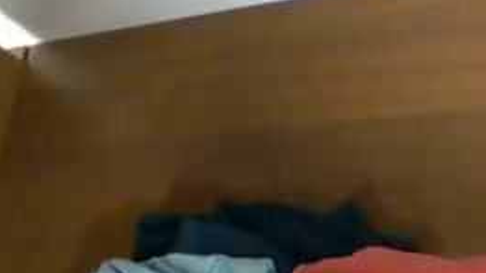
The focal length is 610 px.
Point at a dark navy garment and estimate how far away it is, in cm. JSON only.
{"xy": [275, 231], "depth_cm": 51.9}
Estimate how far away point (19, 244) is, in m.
0.659
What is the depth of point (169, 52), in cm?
69.4
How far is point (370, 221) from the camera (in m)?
0.523
